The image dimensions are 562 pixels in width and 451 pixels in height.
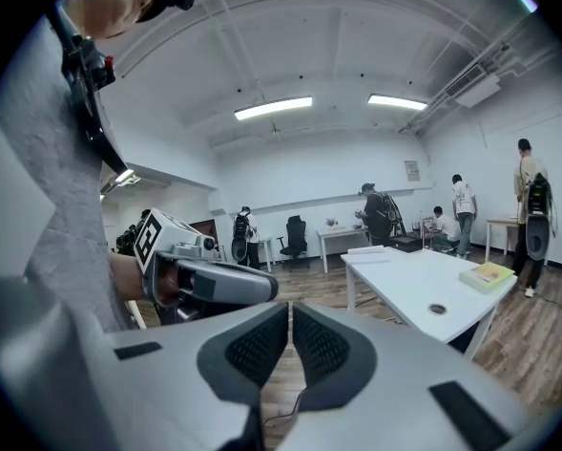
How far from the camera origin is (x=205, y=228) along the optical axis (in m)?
3.713

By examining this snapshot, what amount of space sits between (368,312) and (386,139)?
392.9cm

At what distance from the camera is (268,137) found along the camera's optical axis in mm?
3024

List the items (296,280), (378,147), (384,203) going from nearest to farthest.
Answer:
(384,203), (296,280), (378,147)

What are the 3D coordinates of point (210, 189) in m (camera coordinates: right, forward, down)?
(-1.715, 3.292, -0.873)

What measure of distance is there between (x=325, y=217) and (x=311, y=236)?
0.568 m

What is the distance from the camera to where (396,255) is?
30.32 inches

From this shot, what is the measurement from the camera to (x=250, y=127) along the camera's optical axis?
9.393 ft

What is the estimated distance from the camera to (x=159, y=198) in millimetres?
3906

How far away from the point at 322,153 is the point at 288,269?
109.50 inches

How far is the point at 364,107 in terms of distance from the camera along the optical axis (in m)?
2.292

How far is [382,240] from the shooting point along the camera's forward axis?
75.09 inches

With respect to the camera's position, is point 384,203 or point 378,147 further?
point 378,147

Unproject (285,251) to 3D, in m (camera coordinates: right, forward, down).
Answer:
(0.099, 2.993, 0.553)

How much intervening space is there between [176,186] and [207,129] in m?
2.138

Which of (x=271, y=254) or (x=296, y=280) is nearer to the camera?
(x=296, y=280)

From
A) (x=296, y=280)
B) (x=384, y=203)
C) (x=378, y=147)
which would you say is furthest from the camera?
(x=378, y=147)

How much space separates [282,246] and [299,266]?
1.908 feet

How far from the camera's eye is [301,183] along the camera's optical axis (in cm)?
326.4

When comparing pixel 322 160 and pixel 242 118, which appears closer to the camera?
pixel 242 118

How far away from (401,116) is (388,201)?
2.539 metres

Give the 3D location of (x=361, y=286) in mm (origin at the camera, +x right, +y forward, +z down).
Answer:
(1131, 1769, 859)

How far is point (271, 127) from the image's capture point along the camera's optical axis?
2886mm
